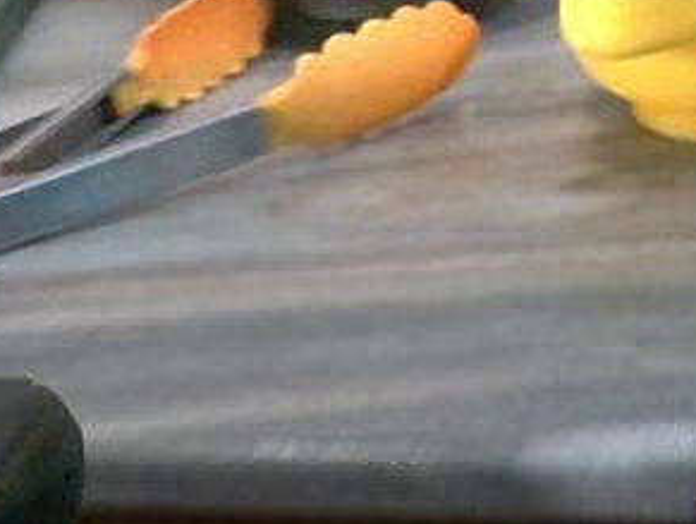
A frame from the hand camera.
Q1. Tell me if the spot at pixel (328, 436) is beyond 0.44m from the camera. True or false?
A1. false

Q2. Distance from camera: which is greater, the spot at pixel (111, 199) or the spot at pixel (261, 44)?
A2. the spot at pixel (261, 44)

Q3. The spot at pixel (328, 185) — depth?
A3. 0.307m

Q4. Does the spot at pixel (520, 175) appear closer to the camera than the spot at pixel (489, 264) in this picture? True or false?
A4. false

